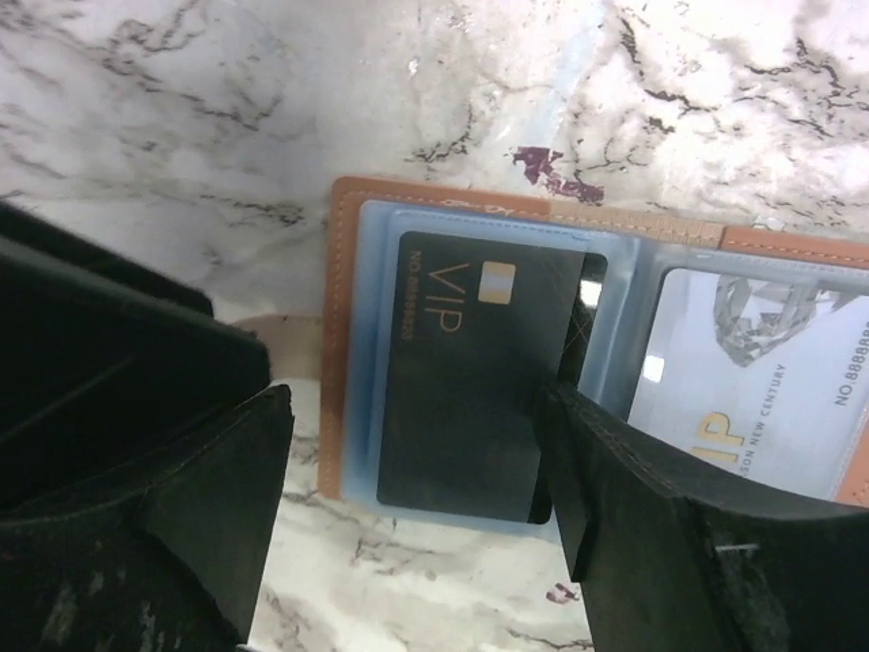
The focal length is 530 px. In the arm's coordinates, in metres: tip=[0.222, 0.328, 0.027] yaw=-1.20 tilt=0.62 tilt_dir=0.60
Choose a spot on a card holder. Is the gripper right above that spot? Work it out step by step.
Card holder: pixel (723, 336)
Where the gripper would land: (419, 395)
Error right in the image ≈ 0.080 m
Error up in the image ≈ 0.018 m
Image right, in the arm's axes = (cos(yaw), sin(yaw)) = (cos(-1.20), sin(-1.20)) = (0.362, -0.932)
Image up, in the arm's axes = (-sin(yaw), cos(yaw)) = (0.932, 0.362)
Move = error right × image right + error up × image up = 0.080 × (0.362, -0.932) + 0.018 × (0.932, 0.362) = (0.046, -0.068) m
Target = tip + move = (0.222, 0.328) + (0.046, -0.068) = (0.268, 0.260) m
Length of the move = √(0.046² + (-0.068)²) = 0.082 m
Lined up (within 0.02 m)? 0.082 ≥ 0.02, so no
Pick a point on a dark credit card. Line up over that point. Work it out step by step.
Dark credit card: pixel (486, 311)
Where the gripper would land: (419, 395)
Error right in the image ≈ 0.018 m
Error up in the image ≈ 0.025 m
Image right, in the arm's axes = (cos(yaw), sin(yaw)) = (cos(-1.20), sin(-1.20)) = (0.362, -0.932)
Image up, in the arm's axes = (-sin(yaw), cos(yaw)) = (0.932, 0.362)
Move = error right × image right + error up × image up = 0.018 × (0.362, -0.932) + 0.025 × (0.932, 0.362) = (0.030, -0.008) m
Target = tip + move = (0.222, 0.328) + (0.030, -0.008) = (0.252, 0.320) m
Length of the move = √(0.030² + (-0.008)²) = 0.031 m
Lined up before the move (within 0.02 m)? 0.031 ≥ 0.02, so no
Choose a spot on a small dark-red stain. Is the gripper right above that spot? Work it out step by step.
Small dark-red stain: pixel (538, 159)
Where the gripper would land: (419, 395)
Error right in the image ≈ 0.031 m
Error up in the image ≈ 0.063 m
Image right, in the arm's axes = (cos(yaw), sin(yaw)) = (cos(-1.20), sin(-1.20)) = (0.362, -0.932)
Image up, in the arm's axes = (-sin(yaw), cos(yaw)) = (0.932, 0.362)
Move = error right × image right + error up × image up = 0.031 × (0.362, -0.932) + 0.063 × (0.932, 0.362) = (0.070, -0.006) m
Target = tip + move = (0.222, 0.328) + (0.070, -0.006) = (0.292, 0.322) m
Length of the move = √(0.070² + (-0.006)²) = 0.070 m
Lined up (within 0.02 m)? 0.070 ≥ 0.02, so no
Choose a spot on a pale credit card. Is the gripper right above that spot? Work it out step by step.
Pale credit card: pixel (752, 383)
Where the gripper would land: (419, 395)
Error right in the image ≈ 0.089 m
Error up in the image ≈ 0.005 m
Image right, in the arm's axes = (cos(yaw), sin(yaw)) = (cos(-1.20), sin(-1.20)) = (0.362, -0.932)
Image up, in the arm's axes = (-sin(yaw), cos(yaw)) = (0.932, 0.362)
Move = error right × image right + error up × image up = 0.089 × (0.362, -0.932) + 0.005 × (0.932, 0.362) = (0.037, -0.081) m
Target = tip + move = (0.222, 0.328) + (0.037, -0.081) = (0.259, 0.247) m
Length of the move = √(0.037² + (-0.081)²) = 0.089 m
Lined up (within 0.02 m)? 0.089 ≥ 0.02, so no
